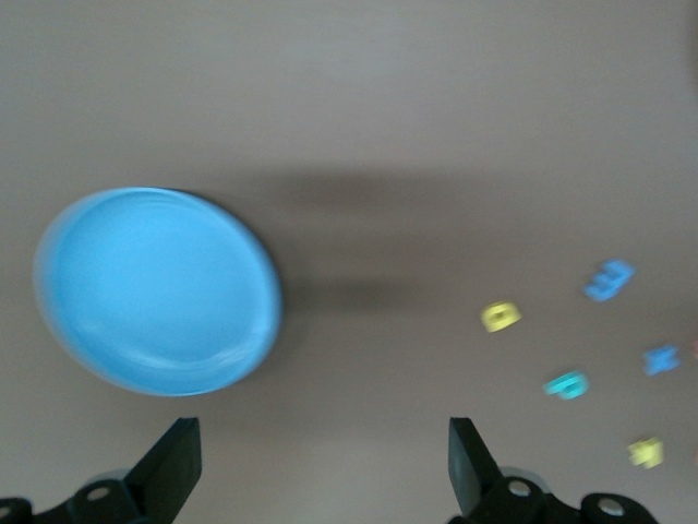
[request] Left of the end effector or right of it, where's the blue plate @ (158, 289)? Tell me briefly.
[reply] Left for the blue plate @ (158, 289).
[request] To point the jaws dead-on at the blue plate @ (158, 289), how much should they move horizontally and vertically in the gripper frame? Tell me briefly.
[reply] Shift 6.5 in left and 0.9 in up.
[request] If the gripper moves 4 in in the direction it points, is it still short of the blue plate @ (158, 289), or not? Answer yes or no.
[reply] yes
